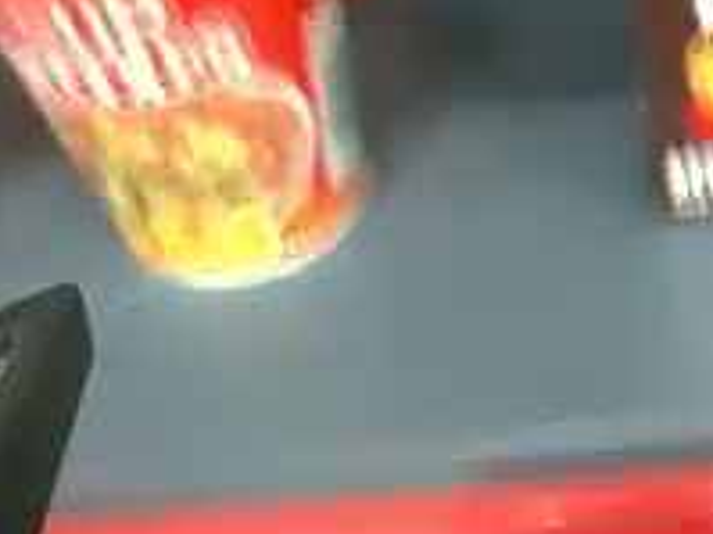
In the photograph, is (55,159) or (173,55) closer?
(173,55)

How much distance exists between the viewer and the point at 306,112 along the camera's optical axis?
0.279 metres

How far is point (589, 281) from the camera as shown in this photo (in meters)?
0.275

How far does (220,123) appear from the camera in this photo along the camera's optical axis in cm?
27.0

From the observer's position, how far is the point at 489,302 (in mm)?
277

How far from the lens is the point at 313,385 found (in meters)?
0.268

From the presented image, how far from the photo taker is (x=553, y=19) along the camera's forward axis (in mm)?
369

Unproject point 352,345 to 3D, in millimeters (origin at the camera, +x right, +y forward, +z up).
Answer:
(0, 275, -18)

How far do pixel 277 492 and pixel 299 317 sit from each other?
0.176 ft

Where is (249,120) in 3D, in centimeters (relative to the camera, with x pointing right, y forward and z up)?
(-2.3, 27.2, 3.2)

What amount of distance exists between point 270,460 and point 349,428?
1.8 centimetres

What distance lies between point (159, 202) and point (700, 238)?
128 mm

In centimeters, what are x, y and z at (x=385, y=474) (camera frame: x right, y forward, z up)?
(0.6, 24.3, -4.3)

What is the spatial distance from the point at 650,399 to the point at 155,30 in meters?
0.126

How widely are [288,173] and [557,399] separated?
0.085m

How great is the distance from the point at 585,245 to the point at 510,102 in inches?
2.68

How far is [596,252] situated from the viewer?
0.282 meters

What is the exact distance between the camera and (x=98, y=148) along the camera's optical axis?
11.06 inches

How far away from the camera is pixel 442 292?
11.13 inches
